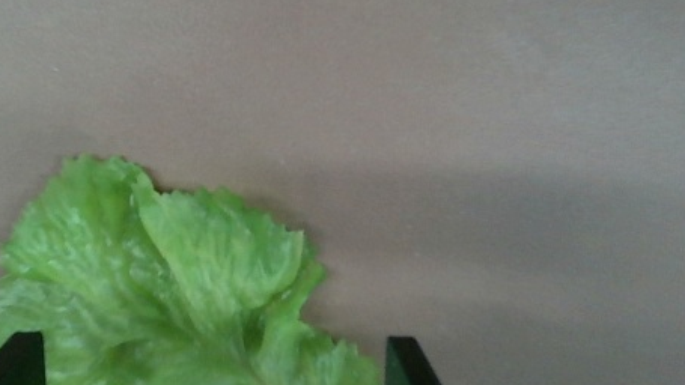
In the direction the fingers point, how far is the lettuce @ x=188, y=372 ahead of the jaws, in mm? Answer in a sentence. Looking down the gripper's axis, the fingertips are behind the lettuce @ x=188, y=372 by 51mm.
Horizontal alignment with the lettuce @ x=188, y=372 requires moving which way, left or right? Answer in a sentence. From the hand's current position, the lettuce @ x=188, y=372 is to the left.
